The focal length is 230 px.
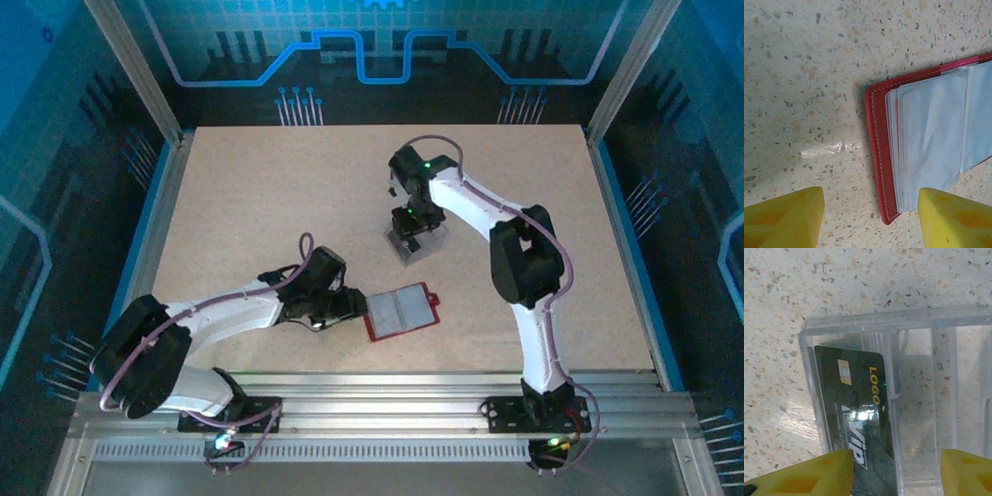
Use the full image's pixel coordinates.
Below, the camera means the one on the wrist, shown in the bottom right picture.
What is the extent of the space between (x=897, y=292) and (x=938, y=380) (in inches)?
2.03

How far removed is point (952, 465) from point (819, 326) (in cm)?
9.4

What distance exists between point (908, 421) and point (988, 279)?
87mm

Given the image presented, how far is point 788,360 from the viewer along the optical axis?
13.6cm

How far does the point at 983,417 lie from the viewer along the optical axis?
0.13 meters

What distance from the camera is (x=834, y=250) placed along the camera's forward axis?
0.12m

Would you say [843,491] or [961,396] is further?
[961,396]

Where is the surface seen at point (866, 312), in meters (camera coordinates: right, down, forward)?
(-0.001, -0.031, 0.122)

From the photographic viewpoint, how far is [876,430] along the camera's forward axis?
100 mm

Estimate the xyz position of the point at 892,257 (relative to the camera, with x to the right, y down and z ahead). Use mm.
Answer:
(12, -56, 113)

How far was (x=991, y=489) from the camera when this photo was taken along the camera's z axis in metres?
0.07

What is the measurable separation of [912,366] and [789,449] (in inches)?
3.70

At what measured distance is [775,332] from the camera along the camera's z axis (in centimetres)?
13.3

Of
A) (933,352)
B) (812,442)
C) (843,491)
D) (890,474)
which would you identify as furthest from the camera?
(812,442)

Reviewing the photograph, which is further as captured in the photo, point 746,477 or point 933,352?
point 746,477

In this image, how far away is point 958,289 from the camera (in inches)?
4.43

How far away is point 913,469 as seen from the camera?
5.68 inches
